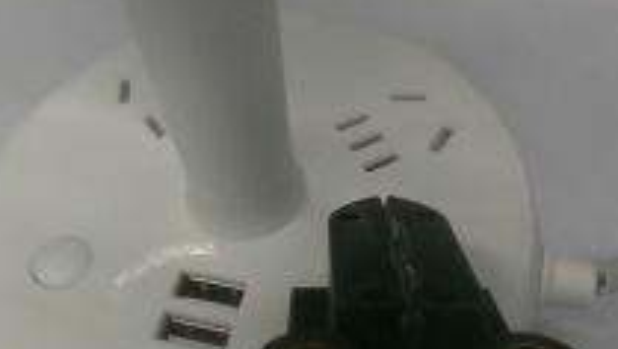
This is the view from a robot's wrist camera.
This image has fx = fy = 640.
Who's closer to the camera, pixel [539, 31] or the lamp stem?
=> The lamp stem
Give a pixel on a round button, and its distance along the optical axis in centimetres.
=> [60, 261], 12cm
